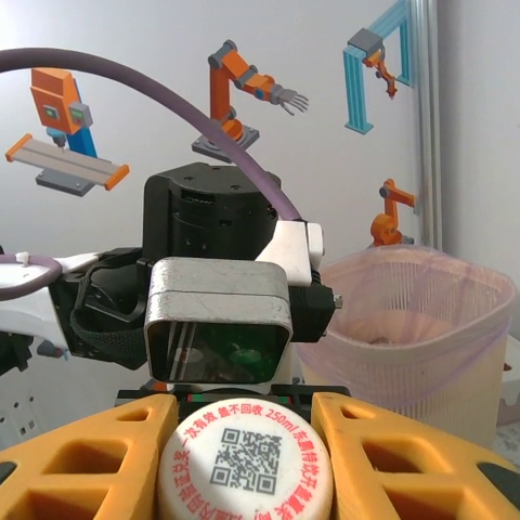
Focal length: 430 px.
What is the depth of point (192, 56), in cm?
71.0
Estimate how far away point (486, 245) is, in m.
0.855
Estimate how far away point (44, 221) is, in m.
0.721
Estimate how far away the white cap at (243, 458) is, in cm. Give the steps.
Physical size ≈ 2.6 cm
Endpoints: (160, 458), (328, 458)
Size in pixels = 328 - 160 = 168 px
Distance = focal length · physical size / size in pixels = 430 · 2.6 / 168 = 6.7 cm
